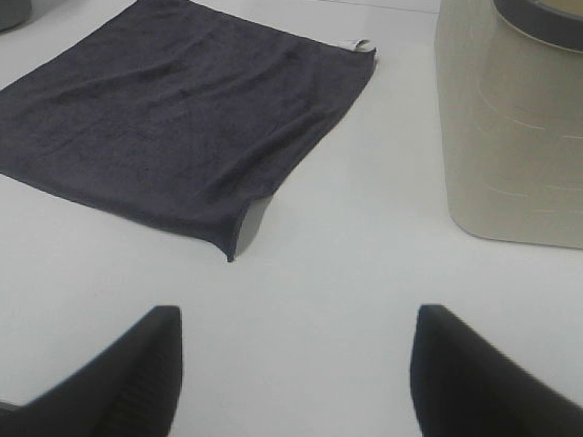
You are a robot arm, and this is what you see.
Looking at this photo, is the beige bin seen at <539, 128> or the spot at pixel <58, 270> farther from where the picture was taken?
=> spot at pixel <58, 270>
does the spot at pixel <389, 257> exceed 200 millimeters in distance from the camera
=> yep
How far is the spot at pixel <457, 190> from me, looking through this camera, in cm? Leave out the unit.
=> 42.1
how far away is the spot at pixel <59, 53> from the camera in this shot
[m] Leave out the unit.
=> 0.613
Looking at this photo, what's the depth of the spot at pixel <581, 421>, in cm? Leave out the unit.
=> 7.4
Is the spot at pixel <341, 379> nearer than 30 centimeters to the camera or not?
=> nope
